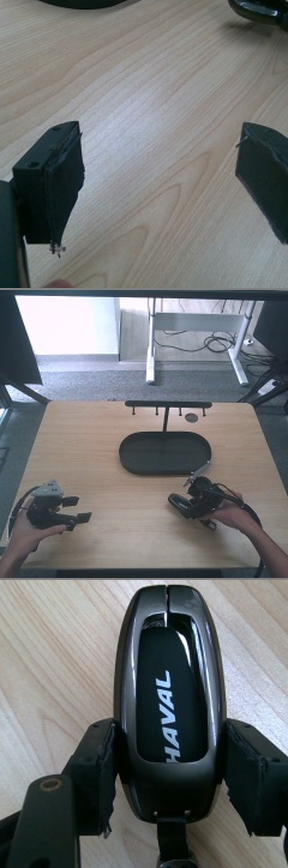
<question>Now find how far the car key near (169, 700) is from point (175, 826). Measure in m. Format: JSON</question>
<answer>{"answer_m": 0.042}</answer>
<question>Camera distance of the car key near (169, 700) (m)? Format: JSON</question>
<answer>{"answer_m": 0.088}</answer>
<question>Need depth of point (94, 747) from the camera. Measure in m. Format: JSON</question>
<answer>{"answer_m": 0.079}</answer>
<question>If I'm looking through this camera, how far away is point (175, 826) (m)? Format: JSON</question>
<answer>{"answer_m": 0.085}</answer>
